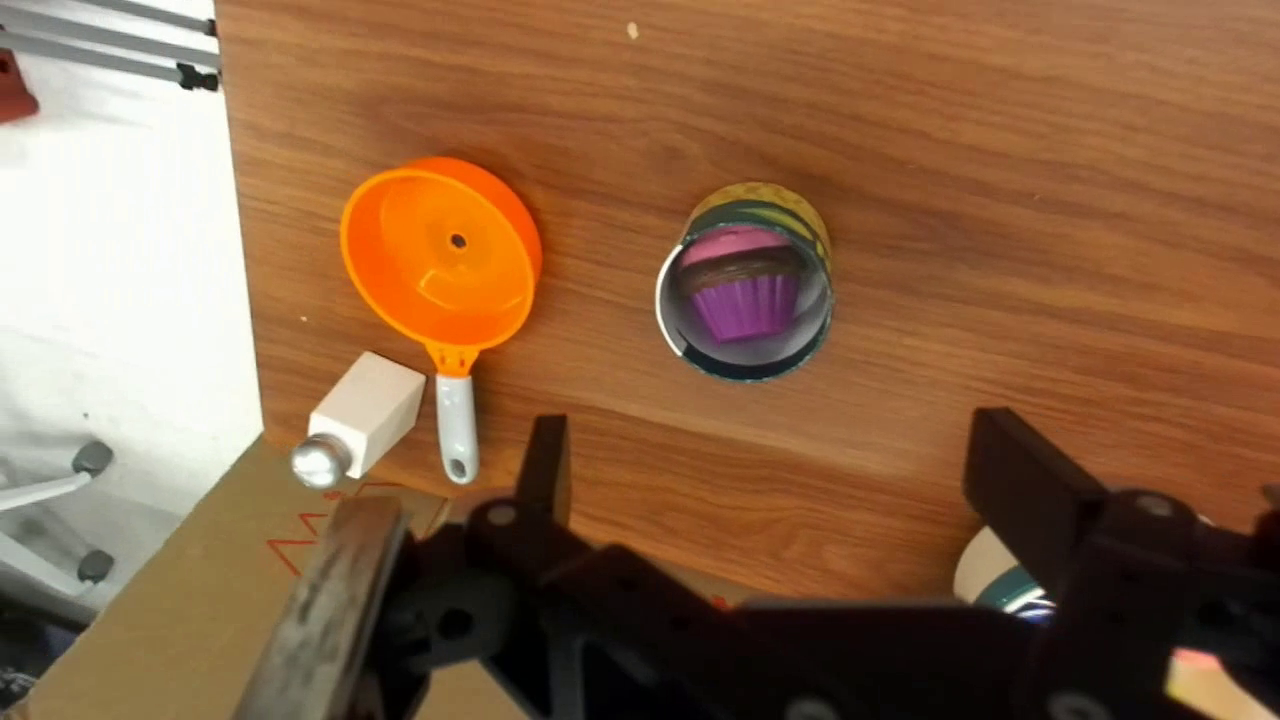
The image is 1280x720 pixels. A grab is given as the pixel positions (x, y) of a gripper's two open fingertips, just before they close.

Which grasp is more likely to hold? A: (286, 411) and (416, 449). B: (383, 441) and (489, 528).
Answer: A

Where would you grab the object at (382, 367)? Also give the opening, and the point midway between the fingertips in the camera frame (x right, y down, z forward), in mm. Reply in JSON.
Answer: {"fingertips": [[303, 389], [394, 475]], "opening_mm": 59, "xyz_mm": [-139, 36, 354]}

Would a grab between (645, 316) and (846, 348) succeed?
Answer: Yes

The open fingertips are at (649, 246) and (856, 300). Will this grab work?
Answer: Yes

